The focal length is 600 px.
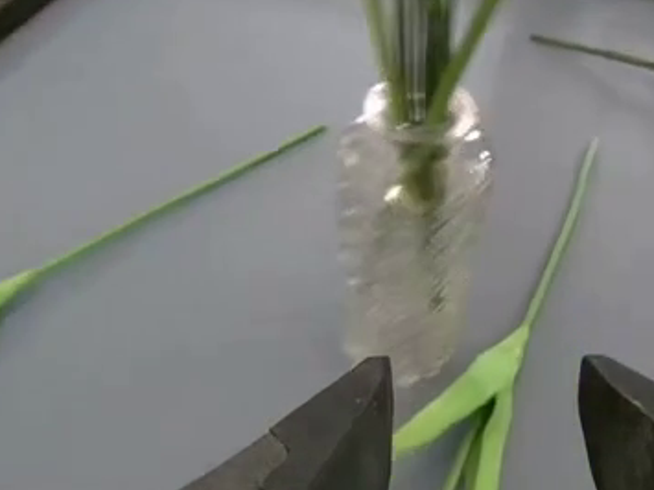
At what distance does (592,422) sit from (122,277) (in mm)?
269

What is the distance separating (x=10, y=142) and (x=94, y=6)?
15.8 cm

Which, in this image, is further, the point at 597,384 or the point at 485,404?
the point at 485,404

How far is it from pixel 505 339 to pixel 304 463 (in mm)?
219

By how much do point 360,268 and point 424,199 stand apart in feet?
0.151

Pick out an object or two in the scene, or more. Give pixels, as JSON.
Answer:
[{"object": "clear vase", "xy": [411, 221]}]

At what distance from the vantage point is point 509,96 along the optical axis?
413mm

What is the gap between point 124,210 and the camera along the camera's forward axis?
348mm

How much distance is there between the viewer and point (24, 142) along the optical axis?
387 mm

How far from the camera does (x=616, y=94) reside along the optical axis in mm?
412

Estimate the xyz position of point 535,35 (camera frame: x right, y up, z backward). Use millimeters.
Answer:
(166, 167, -463)

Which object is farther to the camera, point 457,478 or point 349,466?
point 457,478

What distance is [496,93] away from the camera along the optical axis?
0.416m

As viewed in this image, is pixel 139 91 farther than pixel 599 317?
Yes

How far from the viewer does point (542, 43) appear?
17.99 inches

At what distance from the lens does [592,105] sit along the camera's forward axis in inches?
15.93

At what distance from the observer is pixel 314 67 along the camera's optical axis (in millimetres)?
438

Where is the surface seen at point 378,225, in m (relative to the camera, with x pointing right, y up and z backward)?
(0.018, 0.006, -0.204)
